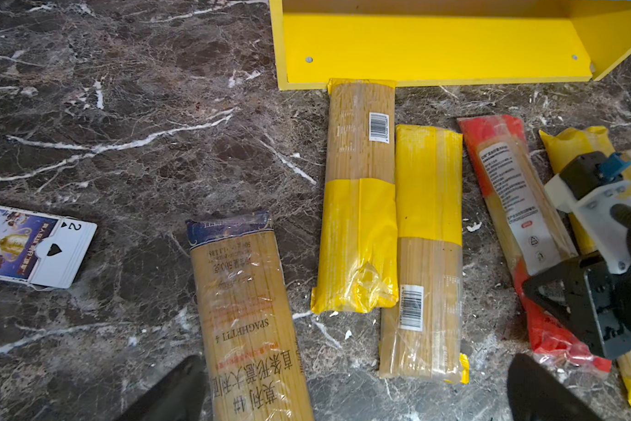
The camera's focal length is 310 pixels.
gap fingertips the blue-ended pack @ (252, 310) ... 206 mm
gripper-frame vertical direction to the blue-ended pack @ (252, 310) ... down
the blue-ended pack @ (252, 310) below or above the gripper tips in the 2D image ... above
